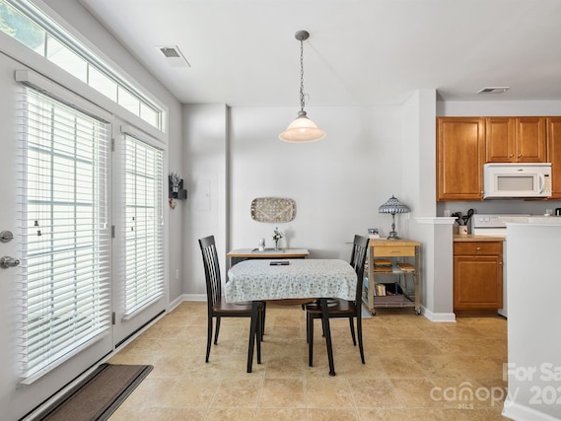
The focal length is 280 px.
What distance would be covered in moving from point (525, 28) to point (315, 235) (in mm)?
3044

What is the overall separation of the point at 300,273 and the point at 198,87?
2.71 m

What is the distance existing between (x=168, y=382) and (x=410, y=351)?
2037 mm

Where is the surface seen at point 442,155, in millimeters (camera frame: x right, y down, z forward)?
(2057, -702, 3510)

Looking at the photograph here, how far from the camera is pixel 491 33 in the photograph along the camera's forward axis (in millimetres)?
2364

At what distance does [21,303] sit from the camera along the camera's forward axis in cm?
164

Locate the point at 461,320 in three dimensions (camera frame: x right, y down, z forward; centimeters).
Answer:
(214, 130, 325)

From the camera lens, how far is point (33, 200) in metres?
1.72

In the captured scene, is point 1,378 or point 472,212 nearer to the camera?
point 1,378

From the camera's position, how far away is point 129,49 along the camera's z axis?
2753mm

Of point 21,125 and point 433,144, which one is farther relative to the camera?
point 433,144

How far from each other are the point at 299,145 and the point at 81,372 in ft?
11.3

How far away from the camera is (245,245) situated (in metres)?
4.18

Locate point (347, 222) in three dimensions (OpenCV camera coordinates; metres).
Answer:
(0.99, 0.17, 4.11)

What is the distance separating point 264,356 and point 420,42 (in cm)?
312

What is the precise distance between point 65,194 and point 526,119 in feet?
16.4

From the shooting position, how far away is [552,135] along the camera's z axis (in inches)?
138

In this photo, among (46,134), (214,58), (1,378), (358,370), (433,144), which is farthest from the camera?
(433,144)

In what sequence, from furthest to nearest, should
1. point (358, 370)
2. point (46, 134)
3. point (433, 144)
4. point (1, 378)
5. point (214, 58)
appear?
point (433, 144), point (214, 58), point (358, 370), point (46, 134), point (1, 378)

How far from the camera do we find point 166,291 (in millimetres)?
3517

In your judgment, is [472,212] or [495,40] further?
[472,212]

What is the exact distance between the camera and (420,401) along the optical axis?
182cm

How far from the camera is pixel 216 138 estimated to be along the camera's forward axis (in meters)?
4.06
